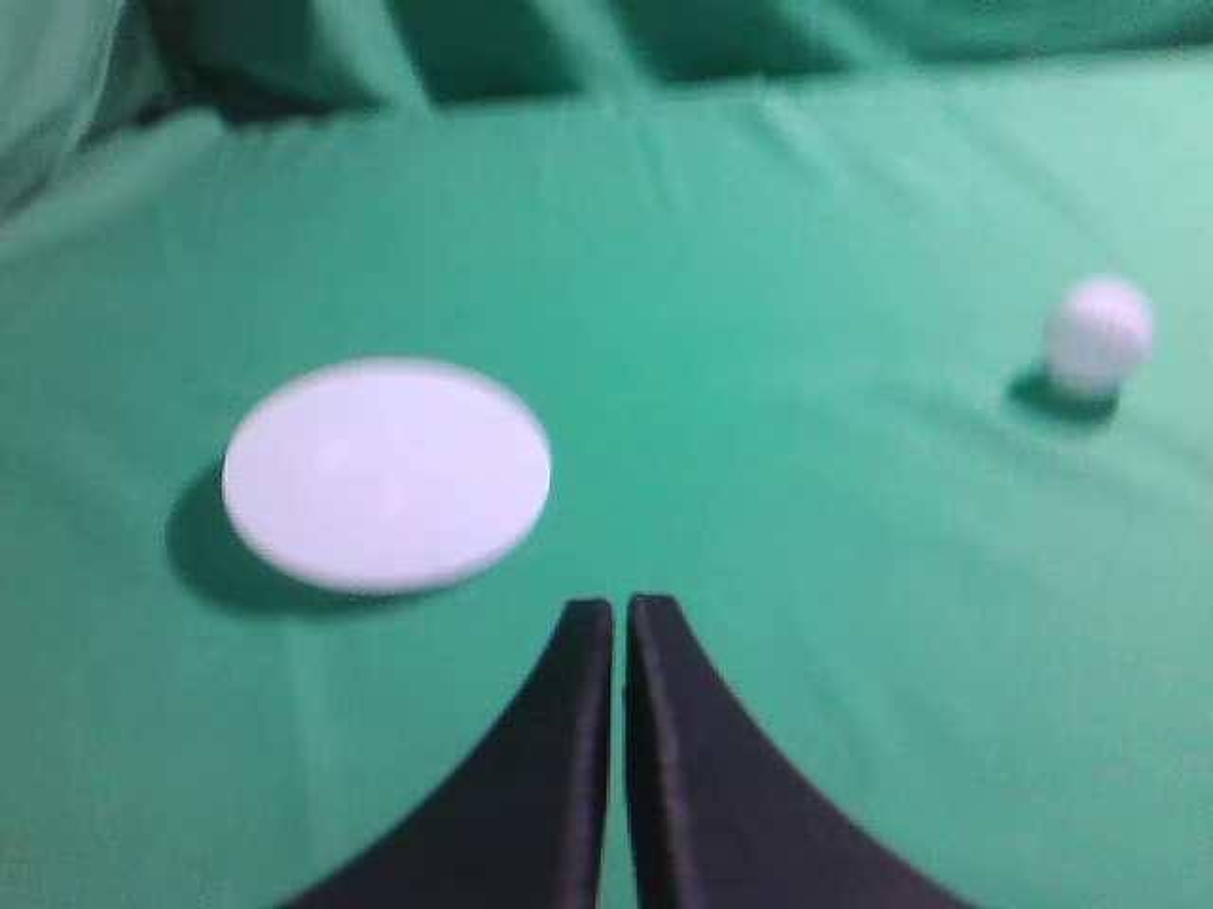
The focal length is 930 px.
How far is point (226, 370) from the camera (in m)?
0.42
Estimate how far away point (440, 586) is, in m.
0.31
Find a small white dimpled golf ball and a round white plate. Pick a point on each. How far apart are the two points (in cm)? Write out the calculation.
Small white dimpled golf ball: at (1102, 330), depth ≈ 37.6 cm
Round white plate: at (381, 474), depth ≈ 34.9 cm
Difference in the image plane ≈ 28.7 cm
Depth difference = 37.6 - 34.9 = 2.7 cm
Distance = √(difference in the image plane² + depth difference²) = √(28.7² + 2.7²) = 28.8 cm
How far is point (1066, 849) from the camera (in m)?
0.24
